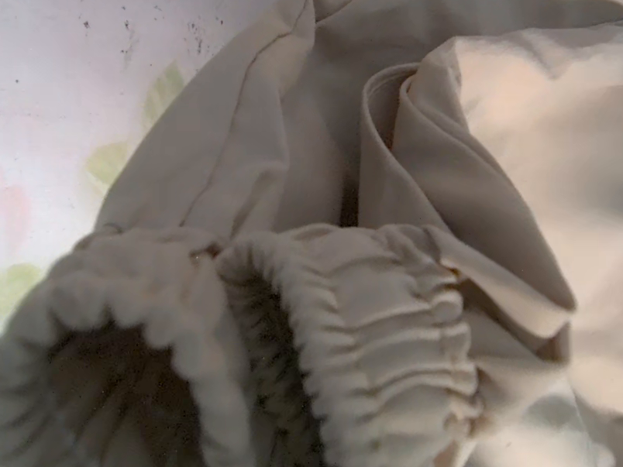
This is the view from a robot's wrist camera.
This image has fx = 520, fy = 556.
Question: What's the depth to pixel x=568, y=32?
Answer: roughly 230 millimetres

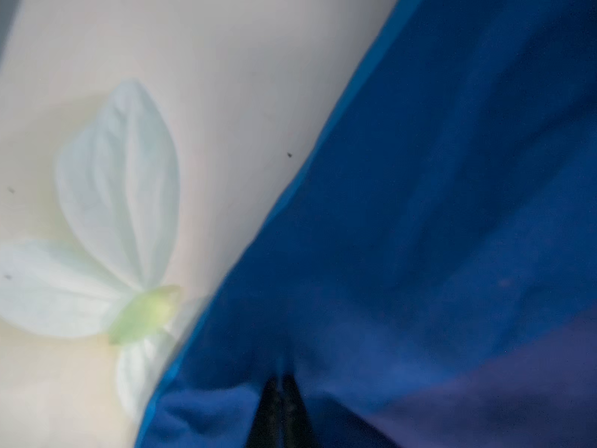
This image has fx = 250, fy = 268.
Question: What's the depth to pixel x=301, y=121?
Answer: roughly 82 millimetres

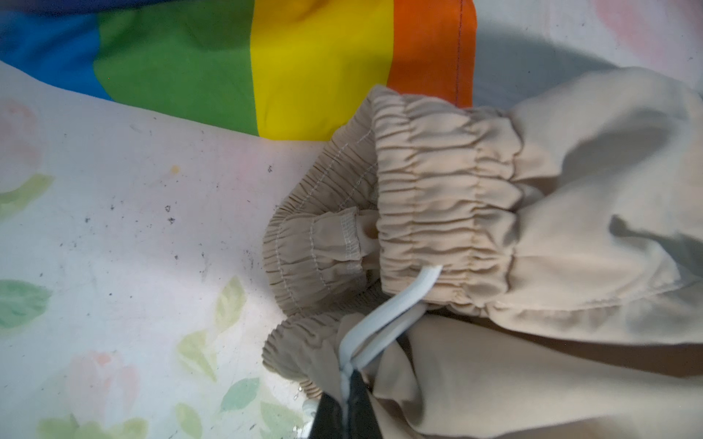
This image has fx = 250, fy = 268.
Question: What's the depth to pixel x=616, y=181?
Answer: roughly 78 millimetres

